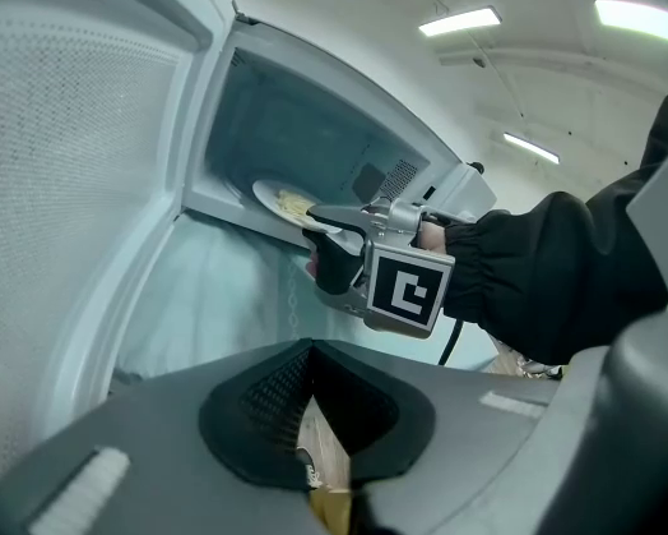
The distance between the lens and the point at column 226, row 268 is 20.7 cm.
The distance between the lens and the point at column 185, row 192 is 18.8 cm.
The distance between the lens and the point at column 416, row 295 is 13.0 cm.
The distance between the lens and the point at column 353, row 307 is 17.6 cm.
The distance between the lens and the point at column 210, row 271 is 19.1 cm.
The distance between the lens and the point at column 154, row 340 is 11.7 cm.
